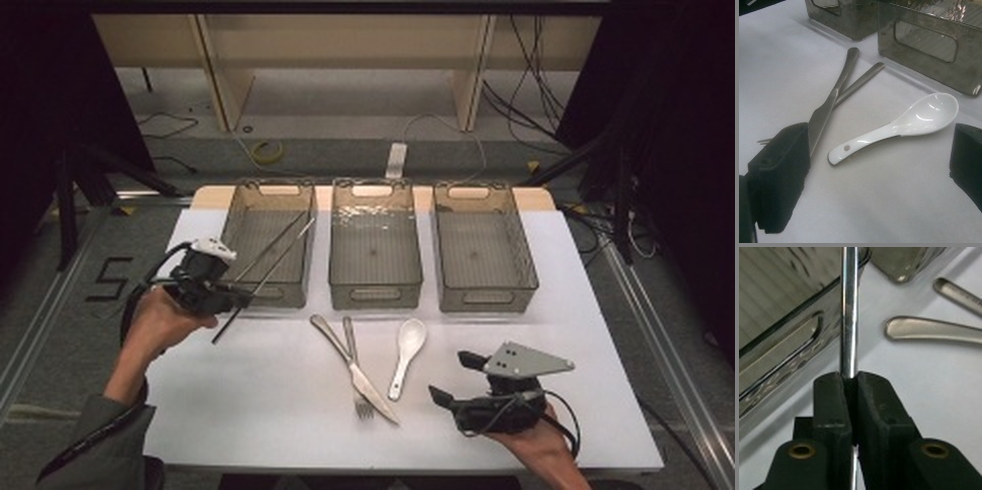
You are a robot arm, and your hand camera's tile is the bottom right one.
* **camera range to the point at <899, 349>:** 230 mm
* **the point at <961, 364> z distance from camera:** 233 mm
* **camera-to-point at <781, 280> distance:** 232 mm
* **lens-to-point at <750, 287> distance:** 226 mm
* **depth reading for the point at <755, 323>:** 218 mm
* **depth at the point at <757, 450>:** 191 mm
